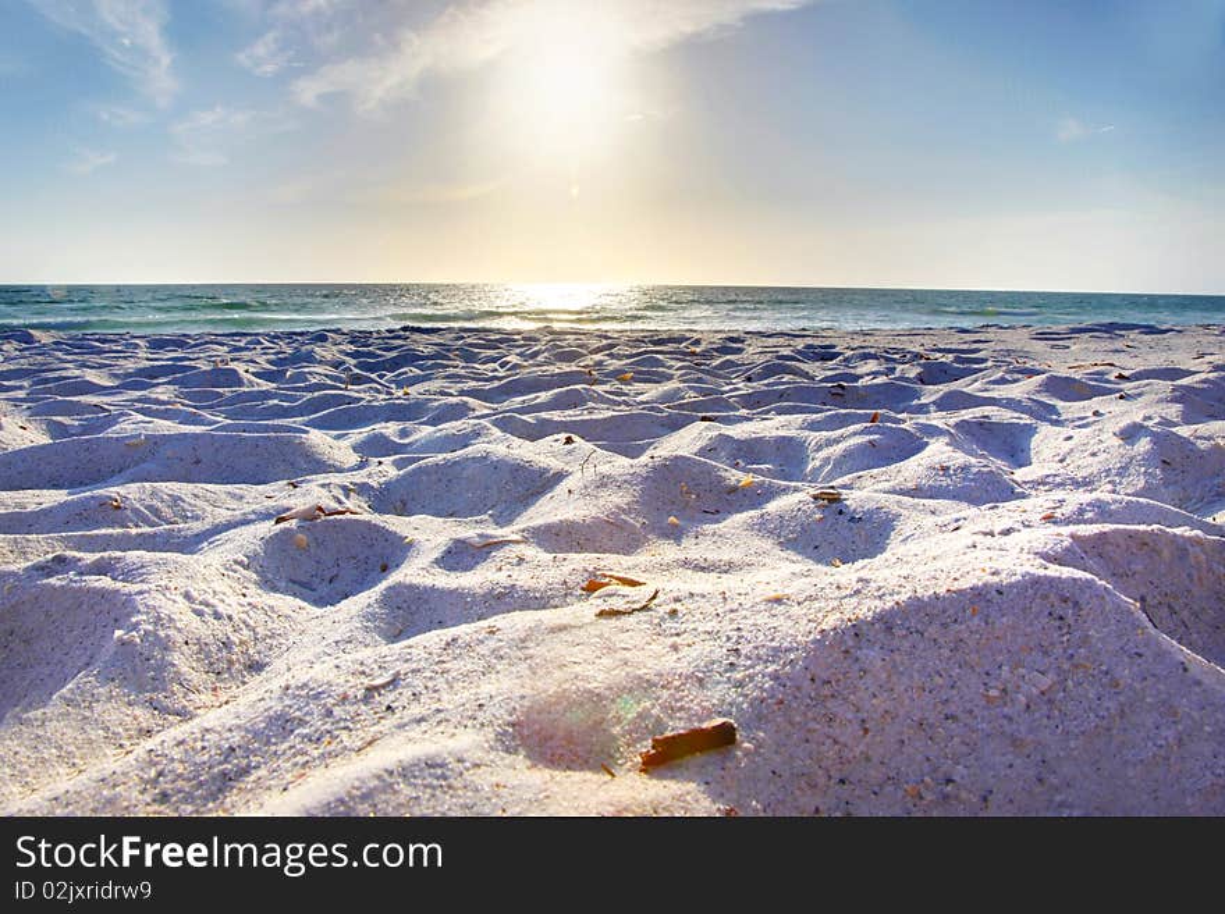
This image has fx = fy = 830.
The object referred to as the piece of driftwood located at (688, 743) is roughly 2.4 inches long.
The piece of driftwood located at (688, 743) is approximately 0.6 inches in width.
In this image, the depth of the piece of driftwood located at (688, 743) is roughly 19.3 inches.
